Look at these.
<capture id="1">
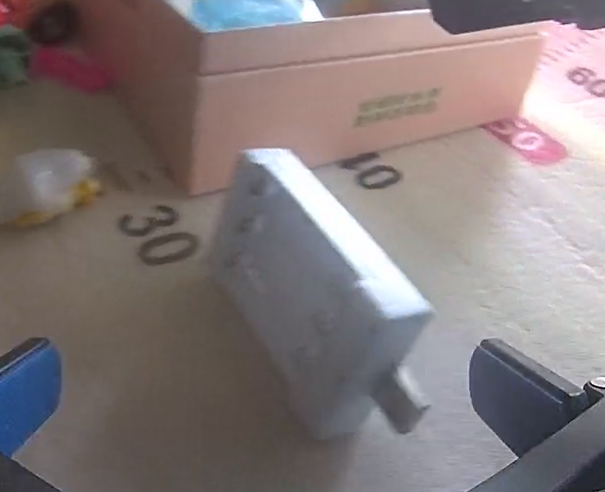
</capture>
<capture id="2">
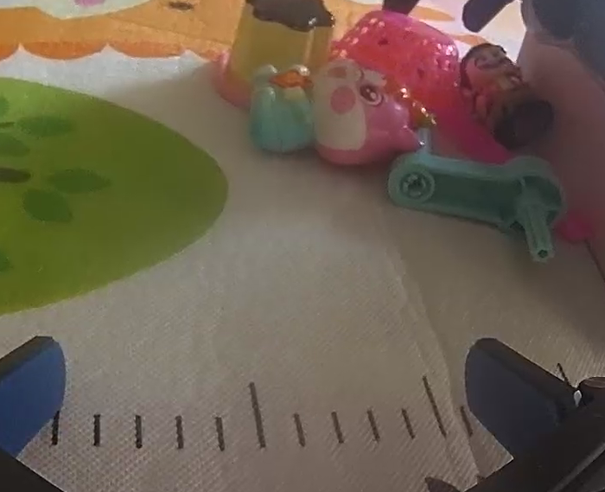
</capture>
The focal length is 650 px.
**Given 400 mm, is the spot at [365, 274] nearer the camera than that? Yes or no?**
Yes

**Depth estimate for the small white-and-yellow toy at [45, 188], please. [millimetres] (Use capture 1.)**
208 mm

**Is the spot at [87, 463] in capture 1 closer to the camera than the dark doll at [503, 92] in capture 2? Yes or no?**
Yes

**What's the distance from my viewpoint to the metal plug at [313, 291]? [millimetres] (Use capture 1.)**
173 mm

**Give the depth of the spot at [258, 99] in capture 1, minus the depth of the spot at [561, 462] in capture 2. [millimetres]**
156 mm

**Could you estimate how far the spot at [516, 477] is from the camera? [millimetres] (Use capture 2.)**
76 mm

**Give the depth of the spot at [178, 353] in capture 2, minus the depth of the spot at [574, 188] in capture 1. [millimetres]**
-125 mm

